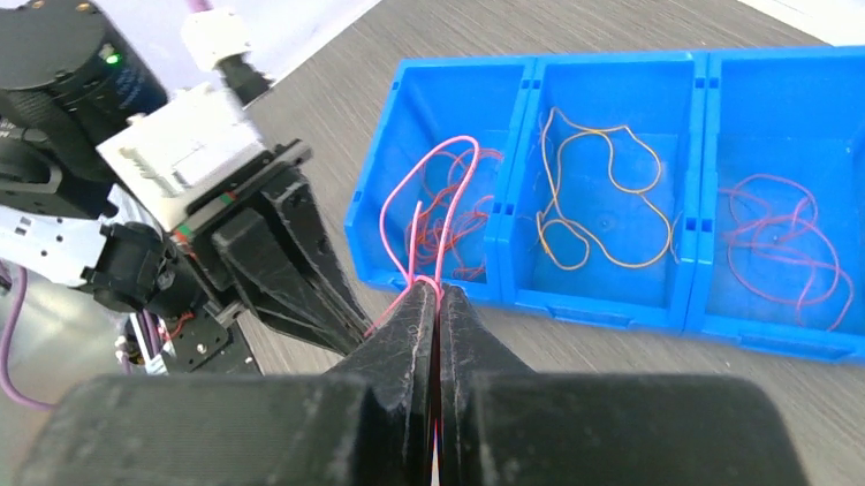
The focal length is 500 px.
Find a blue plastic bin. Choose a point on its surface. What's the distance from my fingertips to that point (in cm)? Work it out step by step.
Where the fingertips would meet: pixel (437, 293), depth ≈ 14.9 cm
Blue plastic bin: pixel (819, 113), depth ≈ 44.9 cm
Ahead = object depth - fingertip depth = 44.9 - 14.9 = 30.0 cm
Right of the fingertips ≈ 34.2 cm
Down from the fingertips ≈ -12.9 cm
Distance = √(ahead² + right² + down²) = √(30.0² + 34.2² + (-12.9)²) = 47.3 cm
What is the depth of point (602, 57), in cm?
46.7
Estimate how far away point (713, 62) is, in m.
0.428
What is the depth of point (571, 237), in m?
0.515
